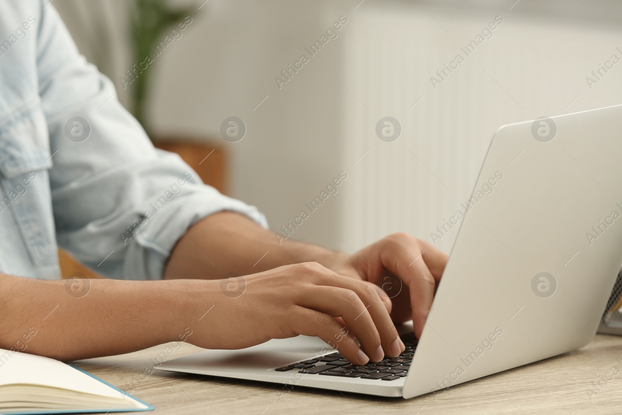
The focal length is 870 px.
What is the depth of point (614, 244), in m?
0.87
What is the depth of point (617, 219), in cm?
85.5
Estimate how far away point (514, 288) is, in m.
0.77
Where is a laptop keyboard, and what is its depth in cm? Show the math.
Location: (358, 371)
Endpoints: (276, 370), (412, 359)
Size in pixels = √((412 − 276)² + (370 − 359)²) = 136 px
Actual size ≈ 12.5 cm
Depth = focal length × actual size ÷ size in pixels = 870 × 12.5 ÷ 136 = 80.0 cm
